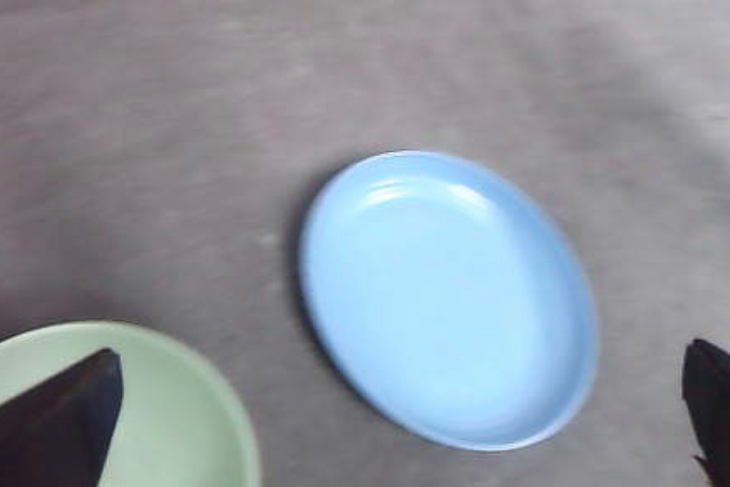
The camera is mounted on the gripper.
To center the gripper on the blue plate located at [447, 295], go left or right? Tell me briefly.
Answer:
Confirmed: right.
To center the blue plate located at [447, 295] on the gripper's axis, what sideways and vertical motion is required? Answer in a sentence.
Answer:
You'd move 2.6 centimeters right and 16.9 centimeters down.
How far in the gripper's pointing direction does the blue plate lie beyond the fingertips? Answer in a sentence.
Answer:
I'd say 33.0 centimeters.
